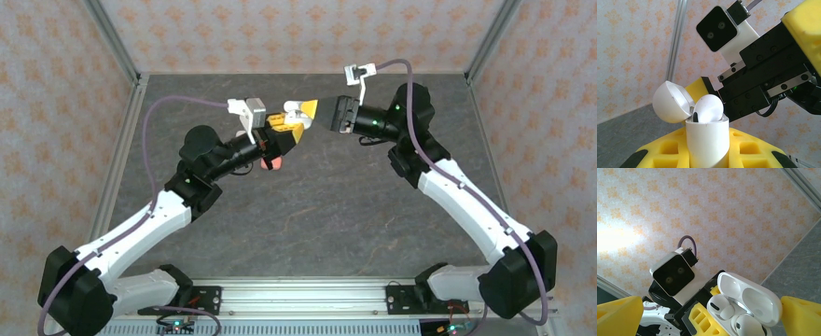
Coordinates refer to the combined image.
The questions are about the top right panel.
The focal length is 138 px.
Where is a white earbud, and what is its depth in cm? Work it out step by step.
Pixel: (708, 108)
Endpoints: (694, 108), (723, 108)
Apparent size = 723 - 694 = 29 px
Physical size: about 1.4 cm
Distance from the camera = focal length * physical size / apparent size = 138 * 1.4 / 29 = 6.7 cm
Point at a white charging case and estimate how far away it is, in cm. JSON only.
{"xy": [707, 136], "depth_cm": 5.7}
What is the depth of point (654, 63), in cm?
73.8
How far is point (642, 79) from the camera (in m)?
0.706
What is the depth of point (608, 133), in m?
0.516
